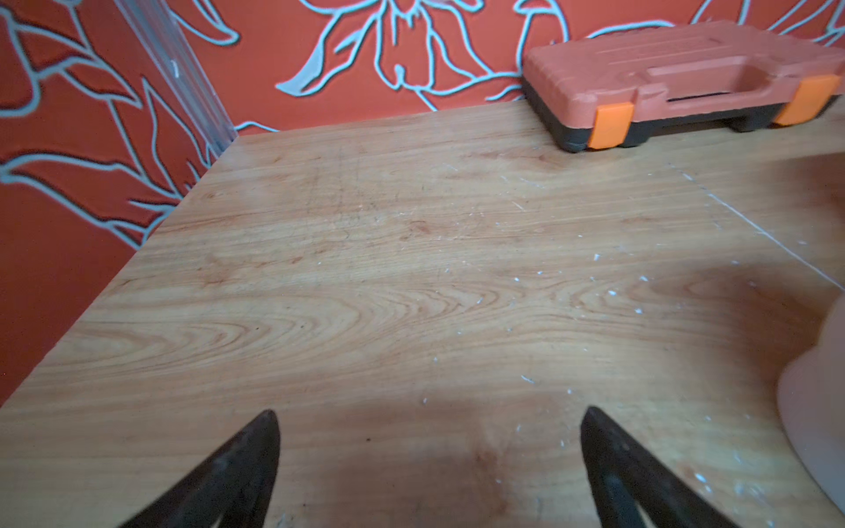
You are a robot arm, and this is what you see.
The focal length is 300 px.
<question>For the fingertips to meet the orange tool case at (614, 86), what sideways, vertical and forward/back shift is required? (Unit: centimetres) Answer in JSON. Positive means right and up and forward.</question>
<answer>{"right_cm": 18.2, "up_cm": 9.5, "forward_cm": 26.4}</answer>
